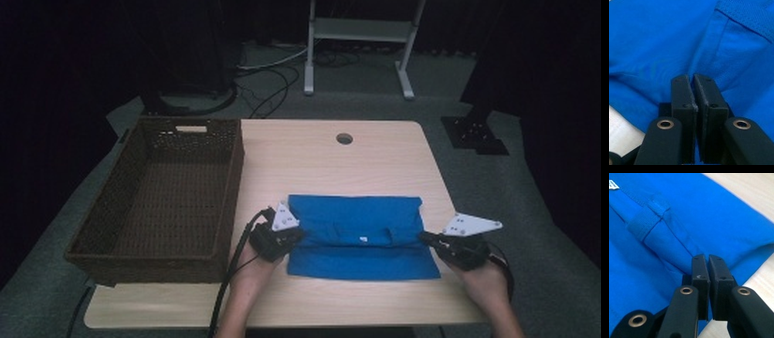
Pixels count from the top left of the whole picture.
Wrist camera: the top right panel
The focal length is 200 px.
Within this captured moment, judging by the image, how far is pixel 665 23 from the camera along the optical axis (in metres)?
0.182

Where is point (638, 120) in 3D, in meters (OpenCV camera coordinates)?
(-0.034, 0.024, 0.128)

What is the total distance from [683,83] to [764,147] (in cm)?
4.8

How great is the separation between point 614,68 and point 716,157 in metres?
0.105

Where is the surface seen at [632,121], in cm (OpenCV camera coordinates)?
(-3.8, 2.5, 13.0)

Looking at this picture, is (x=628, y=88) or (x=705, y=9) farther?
(x=705, y=9)

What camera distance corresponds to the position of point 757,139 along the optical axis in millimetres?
65

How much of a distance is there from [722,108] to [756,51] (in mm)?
82

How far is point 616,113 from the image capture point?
0.138 meters

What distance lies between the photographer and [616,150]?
0.421ft

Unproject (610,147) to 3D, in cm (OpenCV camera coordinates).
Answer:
(-5.3, 4.2, 12.9)

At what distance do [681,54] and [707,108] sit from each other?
0.311ft

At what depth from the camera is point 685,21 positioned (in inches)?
7.28

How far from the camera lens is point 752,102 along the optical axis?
0.138 m

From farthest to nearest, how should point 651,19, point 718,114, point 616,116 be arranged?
point 651,19
point 616,116
point 718,114

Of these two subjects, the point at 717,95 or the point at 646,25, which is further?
the point at 646,25

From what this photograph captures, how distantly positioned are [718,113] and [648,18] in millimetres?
138

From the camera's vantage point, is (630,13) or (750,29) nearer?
(750,29)

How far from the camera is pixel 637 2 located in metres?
0.195

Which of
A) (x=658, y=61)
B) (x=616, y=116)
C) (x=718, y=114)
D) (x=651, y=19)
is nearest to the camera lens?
(x=718, y=114)

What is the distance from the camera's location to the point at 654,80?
0.145 meters

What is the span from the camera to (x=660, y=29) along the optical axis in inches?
7.02
